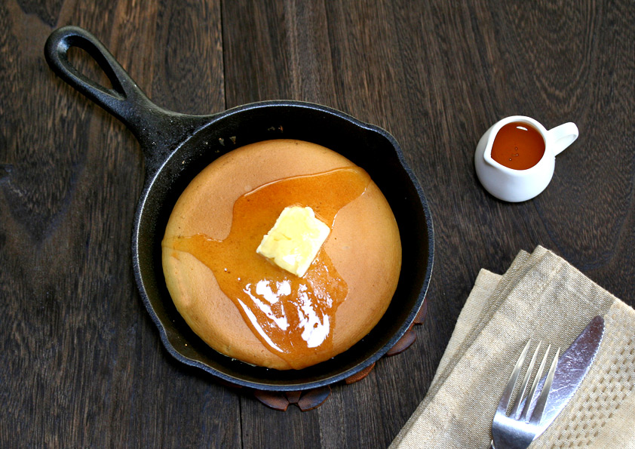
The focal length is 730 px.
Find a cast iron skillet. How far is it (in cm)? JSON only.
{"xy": [207, 144], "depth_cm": 41.9}
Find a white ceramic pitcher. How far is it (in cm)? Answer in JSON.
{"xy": [526, 177], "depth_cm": 42.0}
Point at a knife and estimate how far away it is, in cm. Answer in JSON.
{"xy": [570, 370], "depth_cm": 40.1}
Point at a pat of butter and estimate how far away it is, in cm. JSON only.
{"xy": [294, 239], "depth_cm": 37.7}
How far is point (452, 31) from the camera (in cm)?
47.8
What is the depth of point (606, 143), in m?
0.46
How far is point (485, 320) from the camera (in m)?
0.42
